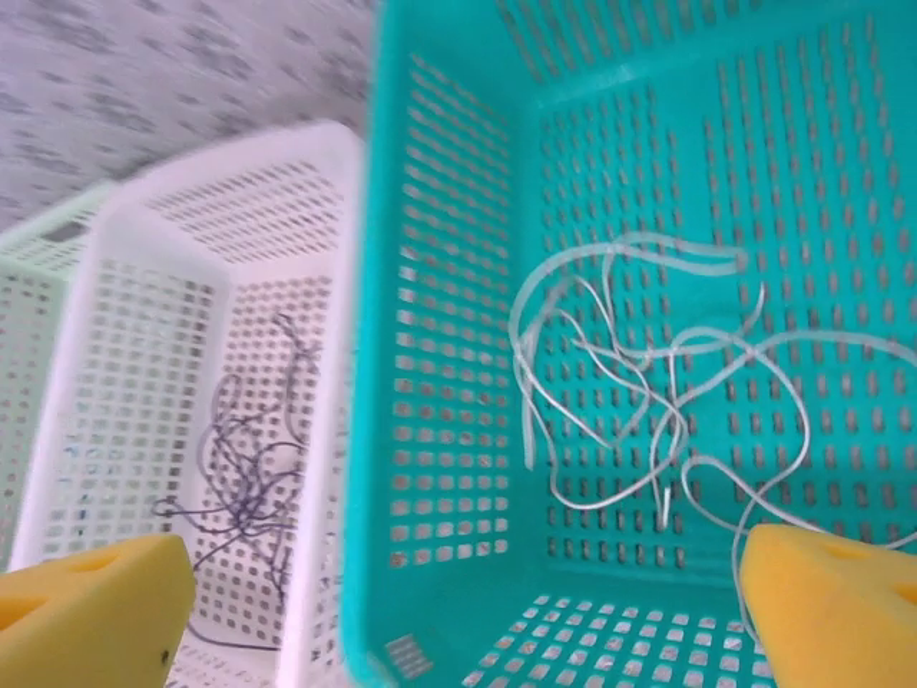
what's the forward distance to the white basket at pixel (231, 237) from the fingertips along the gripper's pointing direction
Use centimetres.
33.9
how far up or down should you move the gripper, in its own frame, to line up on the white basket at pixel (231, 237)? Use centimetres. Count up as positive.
-3.2
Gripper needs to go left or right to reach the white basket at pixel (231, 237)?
left
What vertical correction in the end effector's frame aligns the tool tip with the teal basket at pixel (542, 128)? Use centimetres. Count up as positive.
4.6
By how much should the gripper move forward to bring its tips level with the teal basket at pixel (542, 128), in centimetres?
29.3
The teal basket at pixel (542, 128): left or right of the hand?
right
